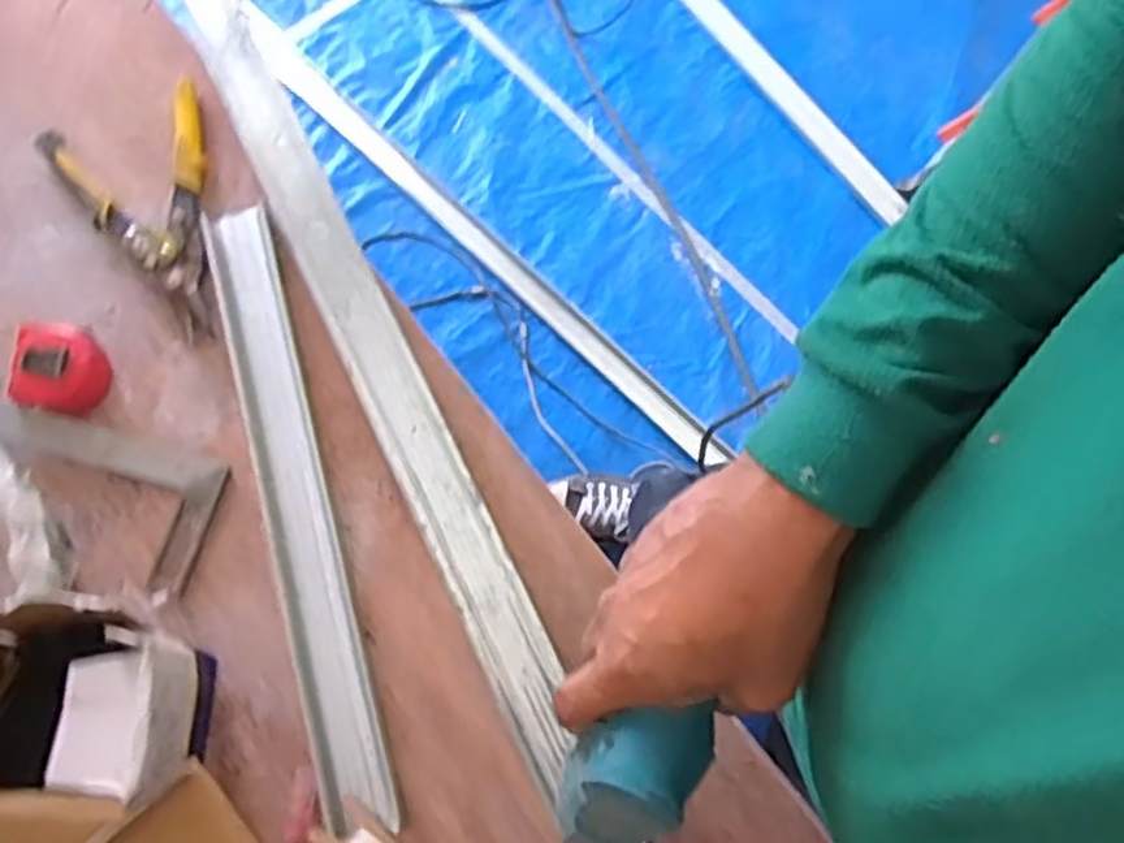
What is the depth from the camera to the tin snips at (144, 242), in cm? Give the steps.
Edge pixels: (190, 78), (190, 333)
True size across the line of sight ~ 20.2 cm
Size in pixels = 333 - 78 = 255 px
Focal length ~ 900 px
Depth = focal length * true size / size in pixels = 900 * 20.2 / 255 = 71.3 cm
